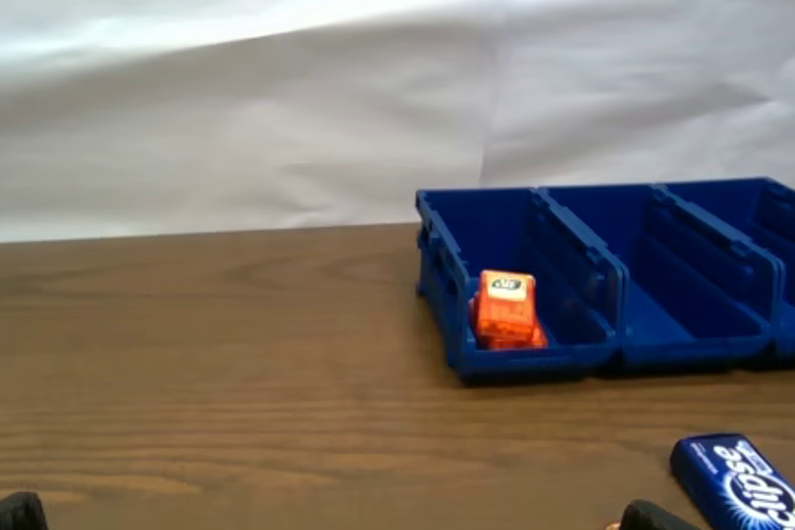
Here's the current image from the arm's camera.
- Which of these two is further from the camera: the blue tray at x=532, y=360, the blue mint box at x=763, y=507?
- The blue tray is deeper.
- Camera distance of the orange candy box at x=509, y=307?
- Depth: 38.8 centimeters.
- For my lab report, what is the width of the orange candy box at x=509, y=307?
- Somewhere near 4.0 centimeters.
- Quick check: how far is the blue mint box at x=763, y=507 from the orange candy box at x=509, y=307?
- approx 17.1 centimeters
